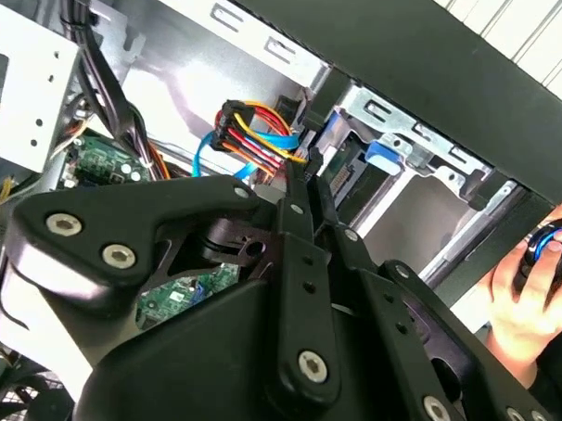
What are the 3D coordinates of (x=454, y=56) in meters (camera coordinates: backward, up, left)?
(-0.140, 0.059, -0.066)

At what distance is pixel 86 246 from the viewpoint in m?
0.067

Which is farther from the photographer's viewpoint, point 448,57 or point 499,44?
point 499,44

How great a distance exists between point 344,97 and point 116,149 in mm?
229

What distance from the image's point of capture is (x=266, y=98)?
12.34 inches

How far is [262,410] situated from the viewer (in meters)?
0.061

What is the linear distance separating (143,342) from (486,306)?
463 millimetres

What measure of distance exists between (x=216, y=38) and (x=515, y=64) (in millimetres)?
216

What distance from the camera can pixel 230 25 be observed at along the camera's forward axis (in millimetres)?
132

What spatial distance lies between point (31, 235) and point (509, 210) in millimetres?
193

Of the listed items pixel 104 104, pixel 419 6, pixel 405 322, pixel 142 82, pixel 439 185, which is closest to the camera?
pixel 405 322

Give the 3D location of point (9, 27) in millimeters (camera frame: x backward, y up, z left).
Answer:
(-132, 67, 100)

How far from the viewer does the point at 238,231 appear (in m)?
0.110

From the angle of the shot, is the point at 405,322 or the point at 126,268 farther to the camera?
the point at 405,322

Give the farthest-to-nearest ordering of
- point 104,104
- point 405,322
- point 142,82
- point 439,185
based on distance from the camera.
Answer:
1. point 142,82
2. point 439,185
3. point 104,104
4. point 405,322

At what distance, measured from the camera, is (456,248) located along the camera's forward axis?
0.633ft

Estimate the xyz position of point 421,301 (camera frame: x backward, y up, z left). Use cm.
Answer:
(-11.0, -2.7, -4.2)

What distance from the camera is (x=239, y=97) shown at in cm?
31.1

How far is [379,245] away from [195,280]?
19.5 centimetres

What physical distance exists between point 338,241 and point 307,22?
7.8cm

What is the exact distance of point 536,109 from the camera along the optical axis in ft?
0.500

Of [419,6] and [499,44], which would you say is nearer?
[419,6]

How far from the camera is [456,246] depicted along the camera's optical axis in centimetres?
19.2
